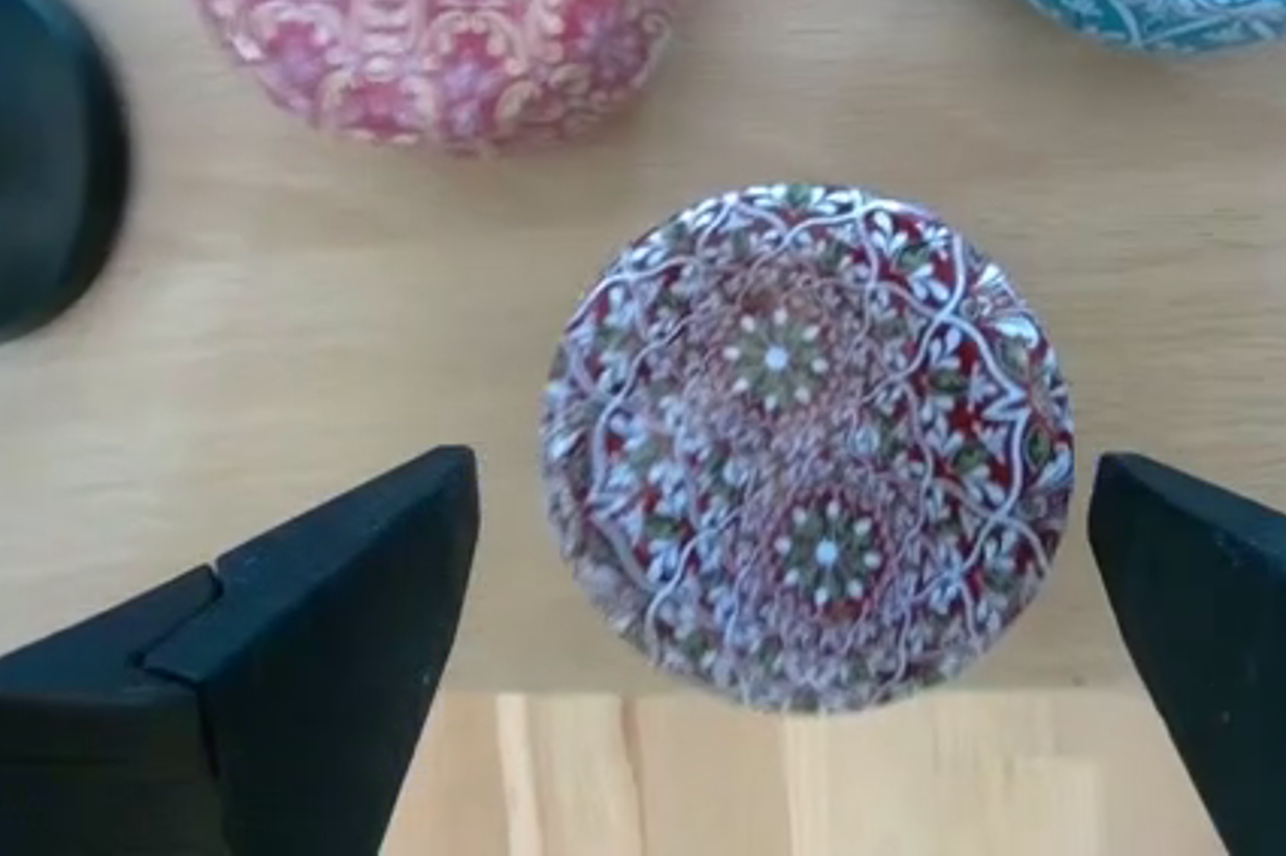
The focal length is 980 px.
Along the camera's viewing axis, the red-patterned disc at (806, 431) is 11.2 centimetres out.
Width-wise, the red-patterned disc at (806, 431) comes in at 6.0 centimetres.
